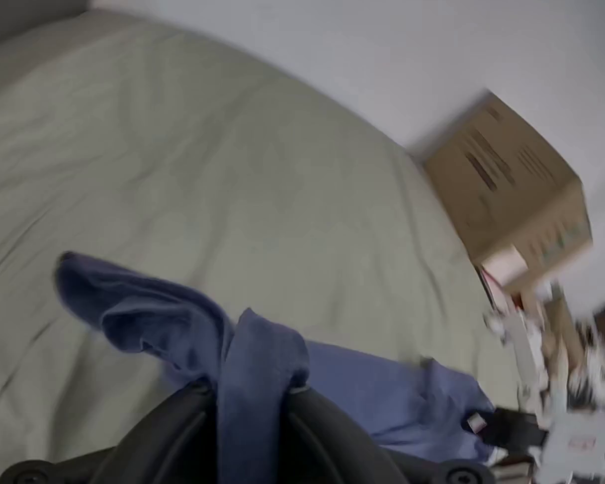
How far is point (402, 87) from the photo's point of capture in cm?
99.4

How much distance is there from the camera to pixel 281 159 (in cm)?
47.8

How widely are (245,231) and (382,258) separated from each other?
10.27 inches

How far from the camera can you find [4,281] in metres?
0.136

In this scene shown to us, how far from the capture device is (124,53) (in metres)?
0.426

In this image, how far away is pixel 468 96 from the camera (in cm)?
102.1

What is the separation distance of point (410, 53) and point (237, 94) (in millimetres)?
756

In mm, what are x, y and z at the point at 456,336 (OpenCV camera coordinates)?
(318, 181, 507)

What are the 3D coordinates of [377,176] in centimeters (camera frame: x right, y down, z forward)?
(19.9, -16.8, 71.9)

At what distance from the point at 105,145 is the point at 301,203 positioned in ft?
0.942

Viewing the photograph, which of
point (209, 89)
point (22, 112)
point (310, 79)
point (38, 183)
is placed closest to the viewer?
point (38, 183)

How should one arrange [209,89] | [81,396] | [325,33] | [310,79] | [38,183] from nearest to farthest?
[81,396]
[38,183]
[209,89]
[325,33]
[310,79]

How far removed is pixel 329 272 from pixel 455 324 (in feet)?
1.155

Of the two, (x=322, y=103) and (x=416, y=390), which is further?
(x=322, y=103)

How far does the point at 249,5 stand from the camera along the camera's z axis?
71.4 cm

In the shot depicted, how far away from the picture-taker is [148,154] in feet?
1.007

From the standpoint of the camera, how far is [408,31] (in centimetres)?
81.3

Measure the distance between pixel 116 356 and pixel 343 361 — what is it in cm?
23.1

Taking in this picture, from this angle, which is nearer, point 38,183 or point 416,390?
point 38,183

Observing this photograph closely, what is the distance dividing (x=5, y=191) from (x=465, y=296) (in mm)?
878

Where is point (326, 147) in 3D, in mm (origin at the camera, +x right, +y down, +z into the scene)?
(60, -217, 635)

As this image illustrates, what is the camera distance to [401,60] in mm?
906

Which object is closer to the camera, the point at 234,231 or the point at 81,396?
the point at 81,396
